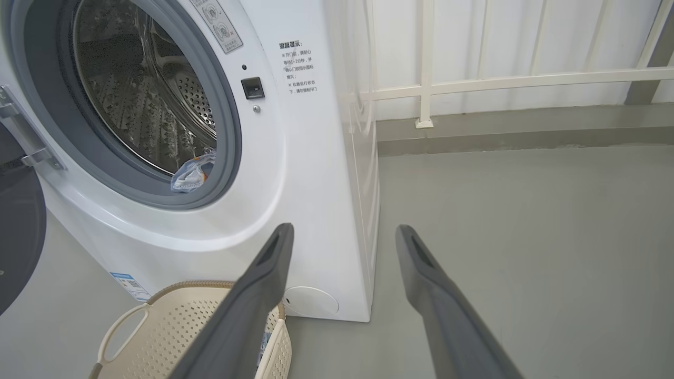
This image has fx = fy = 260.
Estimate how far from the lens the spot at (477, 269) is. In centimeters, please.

approximately 56.5 cm

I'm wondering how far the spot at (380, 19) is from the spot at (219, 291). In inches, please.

approximately 36.9 in

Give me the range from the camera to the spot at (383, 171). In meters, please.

approximately 0.964 m

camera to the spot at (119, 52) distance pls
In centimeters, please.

approximately 52.1 cm

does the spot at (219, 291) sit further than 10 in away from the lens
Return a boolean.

true

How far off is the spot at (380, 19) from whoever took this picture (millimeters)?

approximately 864 mm

